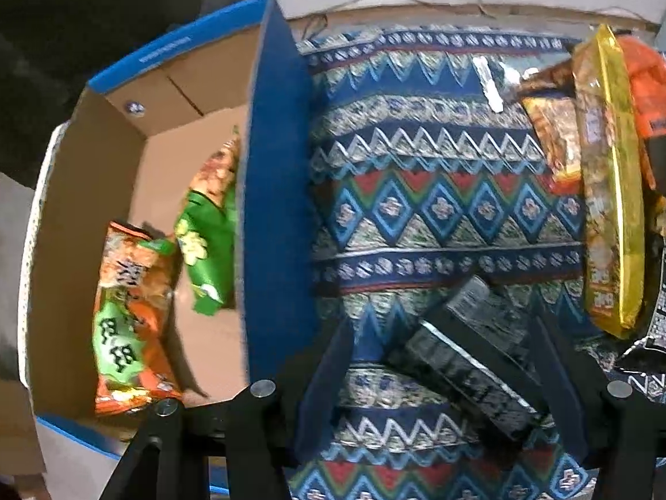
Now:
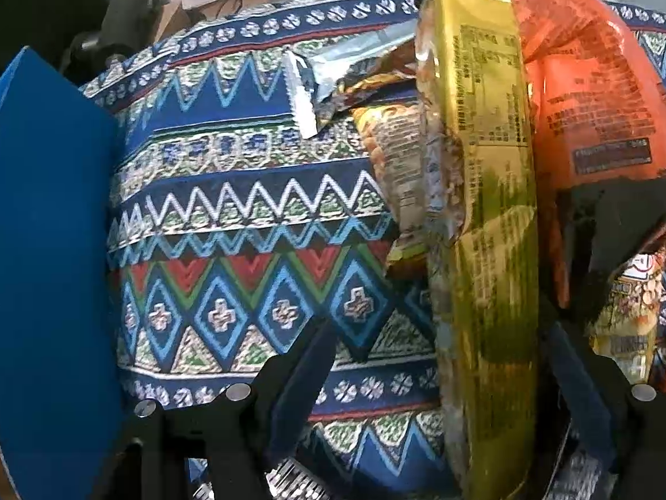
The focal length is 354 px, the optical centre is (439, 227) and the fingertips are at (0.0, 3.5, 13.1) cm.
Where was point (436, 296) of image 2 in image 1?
[591, 187]
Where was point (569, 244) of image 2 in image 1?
[652, 162]
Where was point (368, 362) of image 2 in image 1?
[537, 244]
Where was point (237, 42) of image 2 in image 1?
[435, 45]
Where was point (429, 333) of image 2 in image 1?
[570, 229]
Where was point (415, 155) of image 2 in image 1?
[571, 122]
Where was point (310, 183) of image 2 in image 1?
[498, 137]
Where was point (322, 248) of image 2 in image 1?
[508, 175]
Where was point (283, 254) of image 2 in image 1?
[484, 175]
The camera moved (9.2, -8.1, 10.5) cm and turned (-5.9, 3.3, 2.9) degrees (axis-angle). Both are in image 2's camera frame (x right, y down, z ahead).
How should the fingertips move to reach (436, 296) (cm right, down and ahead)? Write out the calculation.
Match in image 1: (591, 187)
Lens distortion: small
With the camera's turn undone = (591, 187) rotated by (5.9, -3.3, -2.9) degrees = (567, 144)
Shift in y = 144 - 296 = -152 px
Pixels from centre = 144 - 227 = -83 px
Depth = (focal length * move down - pixels from centre * move ahead) / shift = (354 * (-8.1) - (-83) * 10.5) / (-152) = (-2867.4 - (-871.5)) / (-152) = -1995.9 / (-152) = 13.1 cm
Right of the camera = (x - centre x) * depth / focal length = (436 - 439) * 13.1 / 354 = -0.1 cm
Down from the camera = (y - centre y) * depth / focal length = (296 - 227) * 13.1 / 354 = 2.6 cm
Offset = (right, down, depth) - fingertips = (-0.1, 2.6, 13.1) - (0.0, 3.5, 13.1) = (-0.1, -0.9, 0.0) cm
Would closing now pinch that exact spot? yes
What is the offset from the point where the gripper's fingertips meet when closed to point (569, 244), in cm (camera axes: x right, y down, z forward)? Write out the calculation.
Match in image 1: (652, 162)
Lens distortion: too large to triangulate
Estimated depth ≈ 11.1 cm
Right of the camera ≈ 4.3 cm
Down from the camera ≈ 0.6 cm
Offset = (right, down, depth) - fingertips = (4.3, 0.6, 11.1) - (0.0, 3.5, 13.1) = (4.3, -2.9, -2.0) cm
Would closing now pinch that exact spot? no
